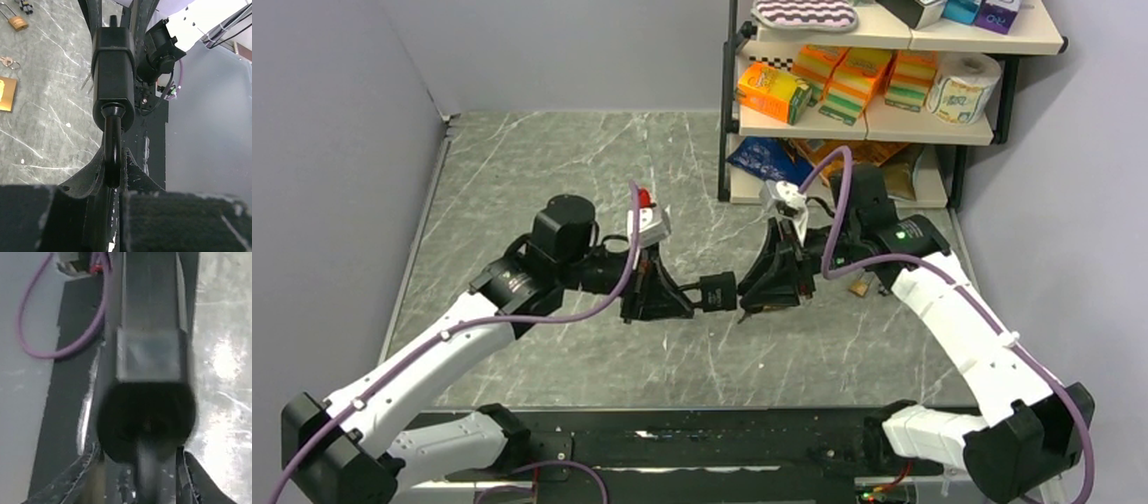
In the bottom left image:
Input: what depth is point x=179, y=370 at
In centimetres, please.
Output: 12.5cm
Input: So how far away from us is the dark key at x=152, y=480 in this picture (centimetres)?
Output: 13.3cm
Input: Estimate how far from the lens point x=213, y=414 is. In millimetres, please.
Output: 436mm
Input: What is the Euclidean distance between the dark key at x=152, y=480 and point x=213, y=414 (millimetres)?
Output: 312mm
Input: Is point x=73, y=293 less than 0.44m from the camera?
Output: No
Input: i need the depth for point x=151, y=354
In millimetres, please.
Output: 129mm
